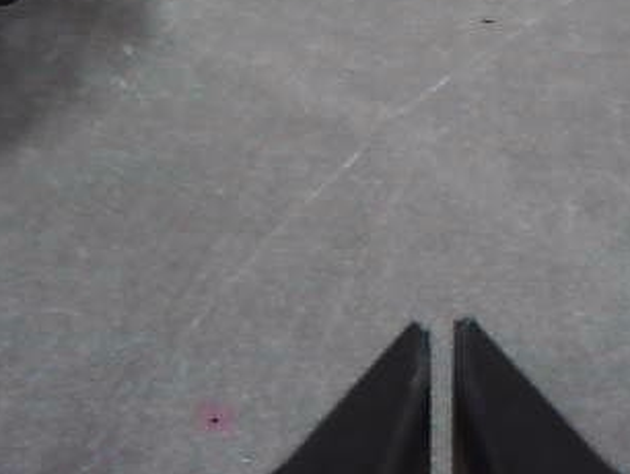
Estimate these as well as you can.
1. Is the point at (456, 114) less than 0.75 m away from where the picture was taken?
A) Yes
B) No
A
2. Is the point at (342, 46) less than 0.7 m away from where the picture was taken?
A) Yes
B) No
A
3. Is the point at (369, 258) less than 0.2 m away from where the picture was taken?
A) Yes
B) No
B
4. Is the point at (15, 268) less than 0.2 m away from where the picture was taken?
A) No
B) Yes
A
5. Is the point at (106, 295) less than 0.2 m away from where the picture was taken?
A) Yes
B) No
B
